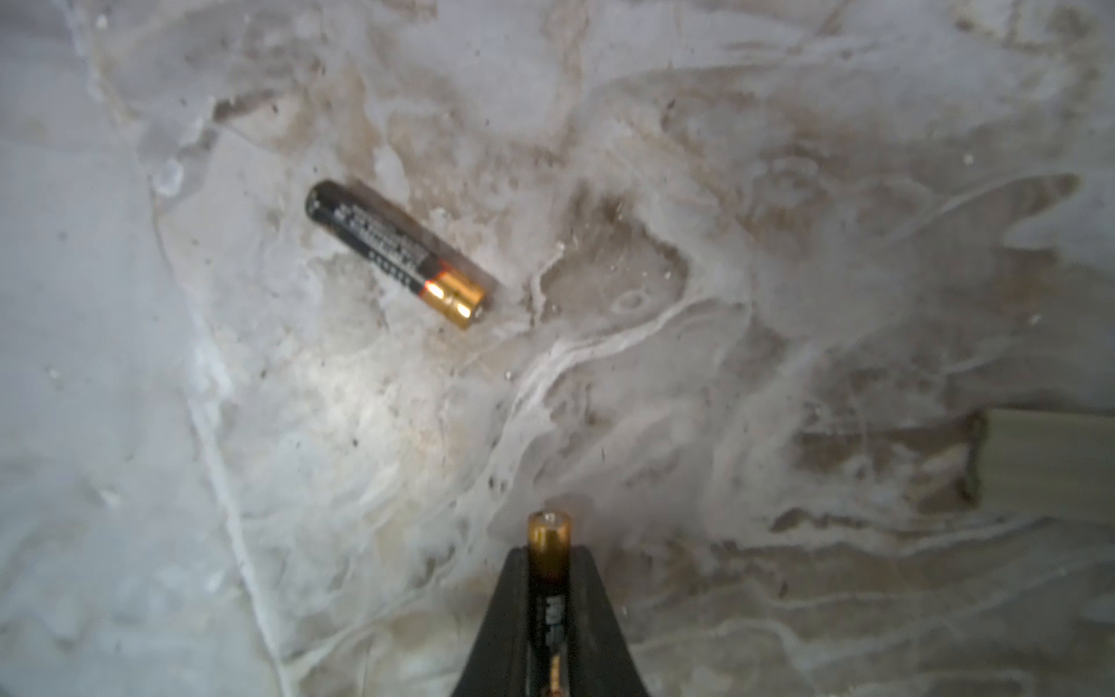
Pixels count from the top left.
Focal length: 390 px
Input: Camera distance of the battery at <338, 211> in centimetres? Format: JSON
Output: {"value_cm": 8.5}
